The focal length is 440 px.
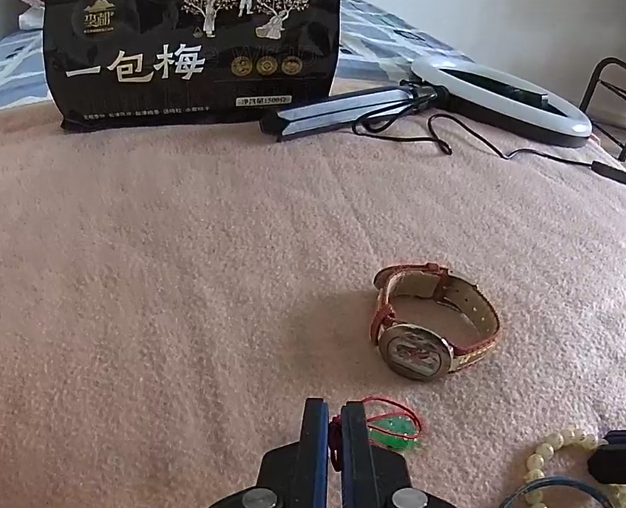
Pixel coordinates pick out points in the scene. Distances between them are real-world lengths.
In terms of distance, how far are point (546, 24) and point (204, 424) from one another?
2.062 meters

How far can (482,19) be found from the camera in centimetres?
150.8

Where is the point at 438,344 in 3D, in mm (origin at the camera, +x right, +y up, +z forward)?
(51, -36, 171)

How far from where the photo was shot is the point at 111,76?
0.977ft

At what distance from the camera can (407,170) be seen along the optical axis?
0.326m

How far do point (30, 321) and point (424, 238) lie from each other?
0.726ft

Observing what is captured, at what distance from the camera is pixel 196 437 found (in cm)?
14.7

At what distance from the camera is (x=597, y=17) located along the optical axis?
153.2 centimetres

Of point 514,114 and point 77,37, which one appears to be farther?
point 514,114

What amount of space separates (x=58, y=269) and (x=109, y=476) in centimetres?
11.9

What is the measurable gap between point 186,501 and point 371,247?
0.166 m

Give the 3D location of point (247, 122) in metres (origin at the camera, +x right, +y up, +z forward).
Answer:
(-0.055, 0.112, 0.357)

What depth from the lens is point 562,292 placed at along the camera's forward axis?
238 mm

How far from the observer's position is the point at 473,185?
12.85 inches

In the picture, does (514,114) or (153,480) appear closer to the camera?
(153,480)

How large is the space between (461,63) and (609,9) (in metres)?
1.739

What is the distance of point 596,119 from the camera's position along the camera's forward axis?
1760 mm

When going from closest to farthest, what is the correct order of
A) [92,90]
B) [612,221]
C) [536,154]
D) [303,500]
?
[303,500]
[92,90]
[612,221]
[536,154]

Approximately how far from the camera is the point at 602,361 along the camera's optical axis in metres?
0.201

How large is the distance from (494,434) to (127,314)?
17.0cm

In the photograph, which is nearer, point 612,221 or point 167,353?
point 167,353

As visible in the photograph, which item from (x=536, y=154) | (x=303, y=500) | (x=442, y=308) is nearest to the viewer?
(x=303, y=500)

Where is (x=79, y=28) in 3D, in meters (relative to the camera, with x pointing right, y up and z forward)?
(-0.179, 0.178, 0.272)
